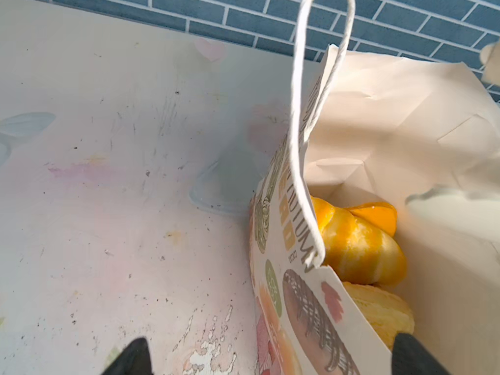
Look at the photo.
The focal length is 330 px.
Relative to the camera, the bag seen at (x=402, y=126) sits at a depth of 11.1 inches.
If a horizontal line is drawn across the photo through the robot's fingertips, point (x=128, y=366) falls below it.
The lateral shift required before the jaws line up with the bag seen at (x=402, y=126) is 4.6 inches to the right.
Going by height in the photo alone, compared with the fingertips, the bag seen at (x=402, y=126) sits higher.
